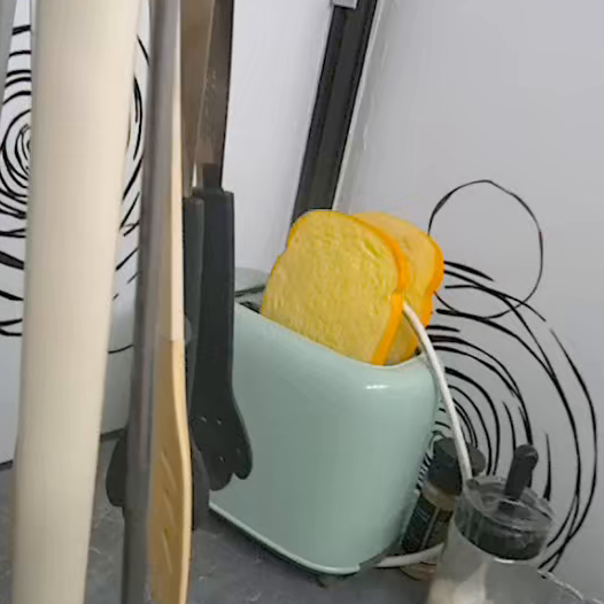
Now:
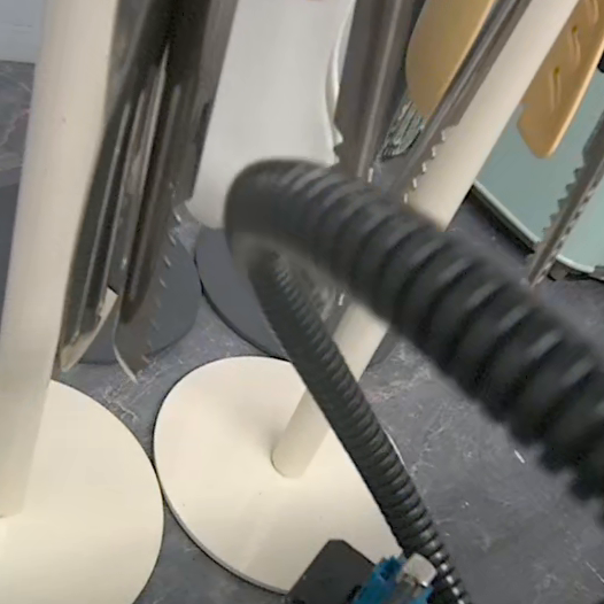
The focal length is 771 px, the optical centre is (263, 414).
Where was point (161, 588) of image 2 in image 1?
out of view
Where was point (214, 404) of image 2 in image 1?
out of view
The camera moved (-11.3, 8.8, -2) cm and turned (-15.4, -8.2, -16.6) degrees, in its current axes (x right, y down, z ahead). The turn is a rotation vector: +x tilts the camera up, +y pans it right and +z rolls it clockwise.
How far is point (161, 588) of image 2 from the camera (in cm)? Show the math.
In image 1: out of view, so can't triangulate
Depth ≈ 33.1 cm
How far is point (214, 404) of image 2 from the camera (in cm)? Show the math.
In image 1: out of view, so can't triangulate
Depth ≈ 40.3 cm
